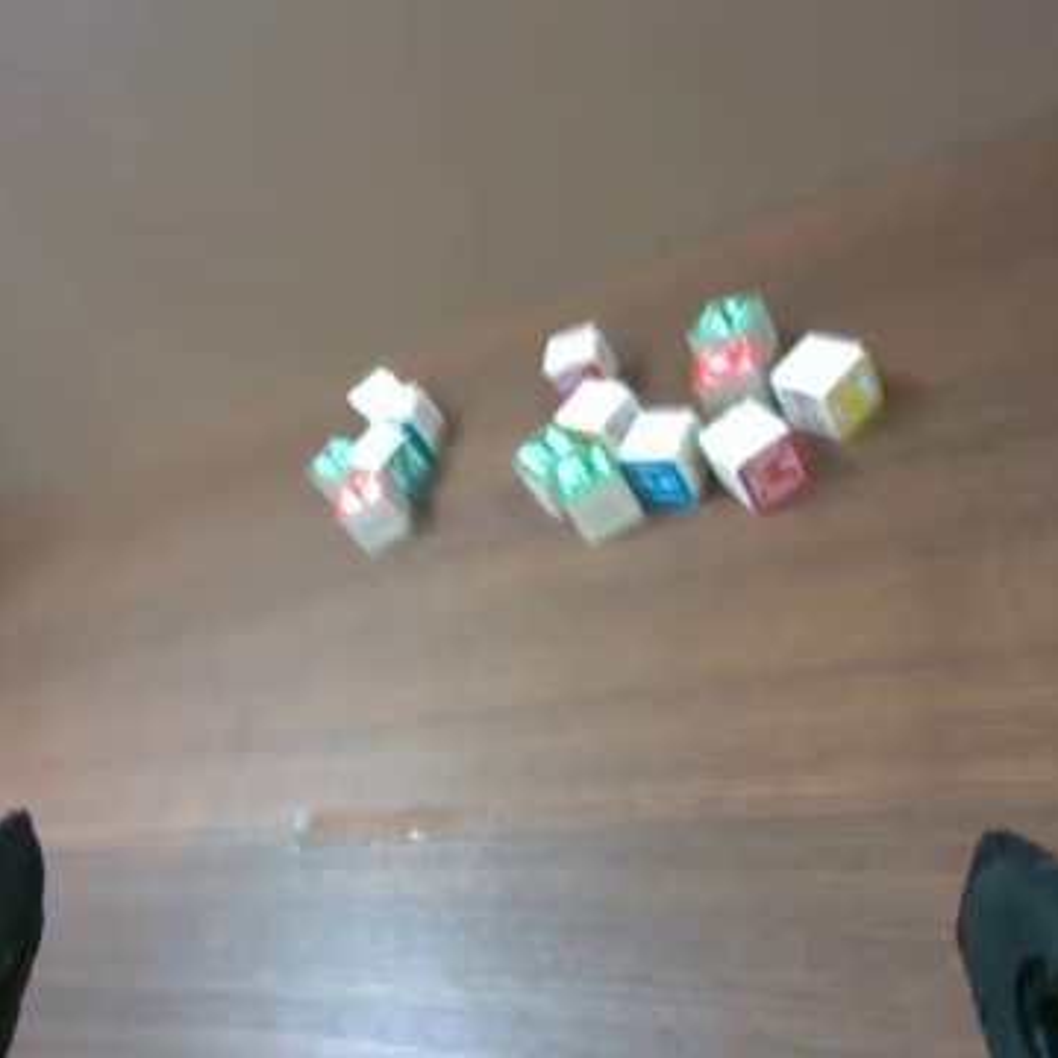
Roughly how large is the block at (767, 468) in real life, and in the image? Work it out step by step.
Physical span ≈ 4.6 cm
Edge pixels: (727, 415), (792, 502)
Span in pixels = √((792 − 727)² + (502 − 415)²) = 109 px
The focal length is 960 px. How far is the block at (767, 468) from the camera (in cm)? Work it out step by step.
Distance = focal length × physical span ÷ span in pixels = 960 × 4.6 ÷ 109 = 40.5 cm
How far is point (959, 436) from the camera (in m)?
0.38
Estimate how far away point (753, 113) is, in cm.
52.8
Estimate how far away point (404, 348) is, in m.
0.70
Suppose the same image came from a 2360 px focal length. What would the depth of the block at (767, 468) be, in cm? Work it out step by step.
Distance = focal length × physical span ÷ span in pixels = 2360 × 4.6 ÷ 109 = 99.6 cm
